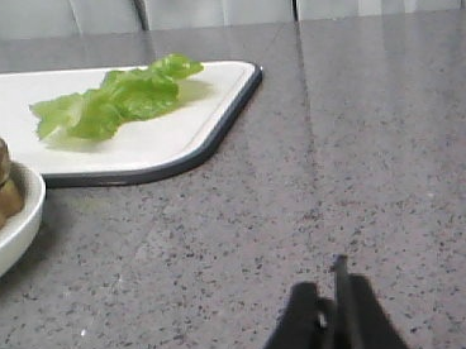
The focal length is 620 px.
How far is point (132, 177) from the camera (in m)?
0.38
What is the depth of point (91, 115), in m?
0.44
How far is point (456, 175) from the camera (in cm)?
35.5
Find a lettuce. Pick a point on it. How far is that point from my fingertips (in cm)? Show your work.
Where the fingertips would meet: at (336, 328), depth ≈ 11.7 cm
Lettuce: at (137, 95), depth ≈ 48.4 cm
Ahead = object depth - fingertip depth = 48.4 - 11.7 = 36.7 cm
Right of the fingertips ≈ -14.4 cm
Down from the fingertips ≈ -8.0 cm
Straight-line distance = sqrt(ahead^2 + right^2 + down^2) = sqrt(36.7^2 + (-14.4)^2 + (-8.0)^2) = 40.2 cm
